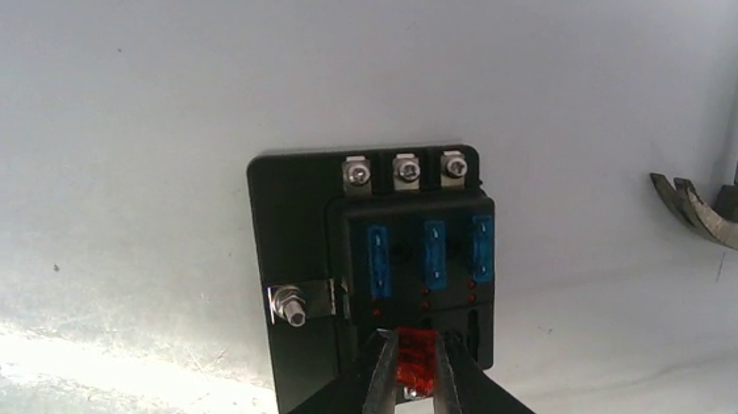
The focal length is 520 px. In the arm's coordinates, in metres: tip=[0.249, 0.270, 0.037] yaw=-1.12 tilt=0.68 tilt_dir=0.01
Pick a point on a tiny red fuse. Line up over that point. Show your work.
Tiny red fuse: pixel (415, 348)
Spot straight below the gripper: (404, 344)
Gap right in the picture ≈ 0.004 m
Gap up in the picture ≈ -0.002 m
Picture right, in the arm's axes = (cos(yaw), sin(yaw)) = (cos(-1.12), sin(-1.12)) = (0.436, -0.900)
Picture up, in the arm's axes = (-sin(yaw), cos(yaw)) = (0.900, 0.436)
Move = gap right * picture right + gap up * picture up = 0.004 * (0.436, -0.900) + (-0.002) * (0.900, 0.436) = (0.000, -0.004) m
Target = tip + move = (0.249, 0.270) + (0.000, -0.004) = (0.249, 0.266) m
Distance to move = sqrt(0.000^2 + (-0.004)^2) = 0.004 m
Lined up before the move (within 0.02 m)? 0.004 < 0.02, so yes
